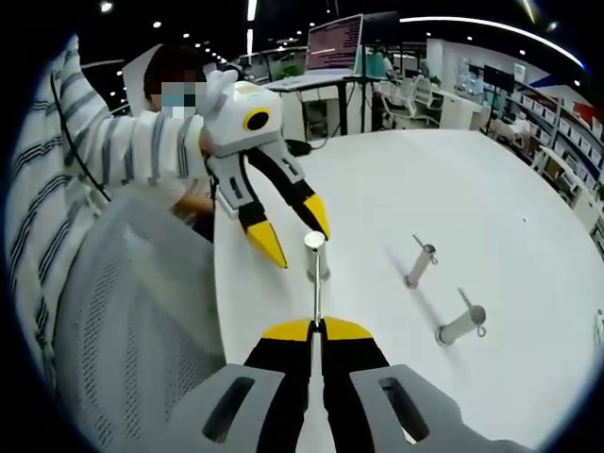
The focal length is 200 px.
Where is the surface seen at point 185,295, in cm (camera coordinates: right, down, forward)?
(-15.4, 7.9, 20.0)

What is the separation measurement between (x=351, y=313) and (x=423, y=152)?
0.468m

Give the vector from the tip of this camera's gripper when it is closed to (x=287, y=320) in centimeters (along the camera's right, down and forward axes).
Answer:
(-3.0, 3.2, 7.0)

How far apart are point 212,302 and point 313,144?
1.439ft

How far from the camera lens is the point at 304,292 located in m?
0.219

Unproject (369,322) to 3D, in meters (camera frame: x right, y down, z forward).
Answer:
(0.059, 0.094, 0.186)

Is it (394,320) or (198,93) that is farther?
(394,320)

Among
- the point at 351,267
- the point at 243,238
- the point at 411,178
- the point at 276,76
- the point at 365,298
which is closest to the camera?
the point at 365,298

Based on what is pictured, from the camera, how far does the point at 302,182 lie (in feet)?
0.692

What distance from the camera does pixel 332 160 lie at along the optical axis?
1.390ft

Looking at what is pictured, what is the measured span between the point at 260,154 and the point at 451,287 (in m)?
0.274

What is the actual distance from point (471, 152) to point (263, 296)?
2.362ft

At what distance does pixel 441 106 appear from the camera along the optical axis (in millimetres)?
2418

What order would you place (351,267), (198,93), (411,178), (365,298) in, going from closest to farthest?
(198,93)
(365,298)
(351,267)
(411,178)

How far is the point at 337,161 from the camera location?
1.376ft

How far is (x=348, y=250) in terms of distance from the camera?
253 mm

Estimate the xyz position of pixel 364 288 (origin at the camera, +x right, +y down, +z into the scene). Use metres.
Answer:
(0.060, 0.065, 0.215)

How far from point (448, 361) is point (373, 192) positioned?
11.26 inches

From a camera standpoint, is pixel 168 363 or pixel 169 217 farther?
pixel 169 217

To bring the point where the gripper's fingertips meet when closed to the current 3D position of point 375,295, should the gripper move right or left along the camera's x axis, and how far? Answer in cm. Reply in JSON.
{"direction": "right", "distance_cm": 6.6}

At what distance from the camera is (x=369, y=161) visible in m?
0.412

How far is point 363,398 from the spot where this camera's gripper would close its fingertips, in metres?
0.086

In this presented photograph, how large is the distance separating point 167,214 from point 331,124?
2324mm

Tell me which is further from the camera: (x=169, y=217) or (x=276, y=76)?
(x=276, y=76)

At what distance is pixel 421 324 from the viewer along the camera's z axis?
175 mm

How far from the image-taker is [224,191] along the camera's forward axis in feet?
0.563

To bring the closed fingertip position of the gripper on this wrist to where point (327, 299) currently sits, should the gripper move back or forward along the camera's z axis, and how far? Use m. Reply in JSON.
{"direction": "forward", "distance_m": 0.084}
